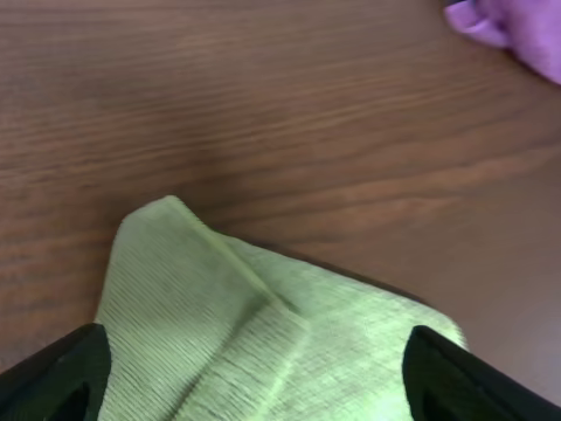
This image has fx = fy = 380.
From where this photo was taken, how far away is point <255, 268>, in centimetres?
19.3 cm.
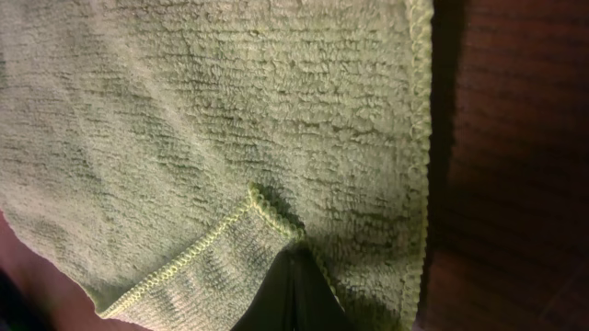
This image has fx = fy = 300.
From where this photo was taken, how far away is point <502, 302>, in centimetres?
6.7 cm.
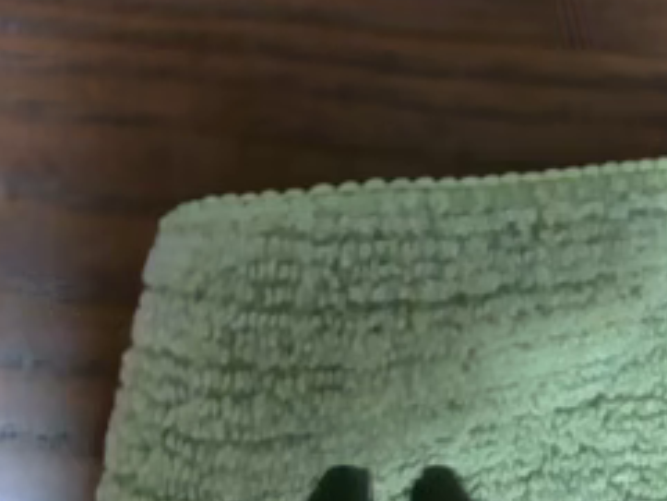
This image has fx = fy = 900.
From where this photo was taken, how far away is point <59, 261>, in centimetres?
12.0 cm.
